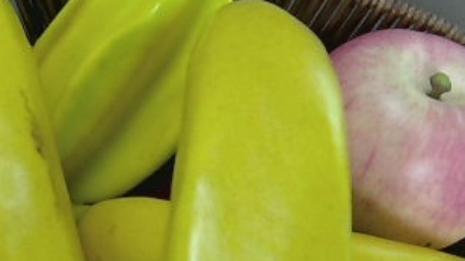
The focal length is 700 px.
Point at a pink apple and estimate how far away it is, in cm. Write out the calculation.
Position in the image: (434, 119)
Endpoints: (420, 32), (448, 243)
Span in the image = √((448 − 420)² + (243 − 32)²) = 213 px
Actual span ≈ 7.6 cm
Distance from the camera = focal length × actual span / span in the image = 700 × 7.6 / 213 = 25.0 cm
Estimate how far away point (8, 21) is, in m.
0.230
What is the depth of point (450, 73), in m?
0.243
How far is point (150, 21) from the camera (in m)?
0.230
